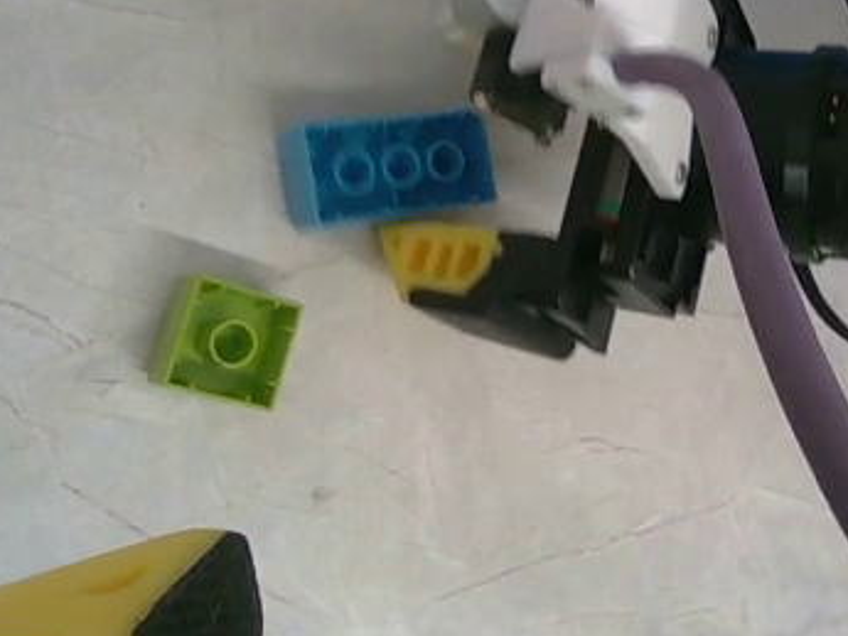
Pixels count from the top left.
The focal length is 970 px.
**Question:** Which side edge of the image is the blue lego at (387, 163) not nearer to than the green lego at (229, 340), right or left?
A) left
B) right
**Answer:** A

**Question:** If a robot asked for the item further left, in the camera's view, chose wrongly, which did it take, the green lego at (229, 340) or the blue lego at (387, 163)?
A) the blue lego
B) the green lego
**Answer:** A

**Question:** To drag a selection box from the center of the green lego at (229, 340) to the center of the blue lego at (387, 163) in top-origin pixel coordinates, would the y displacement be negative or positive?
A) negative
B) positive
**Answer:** A

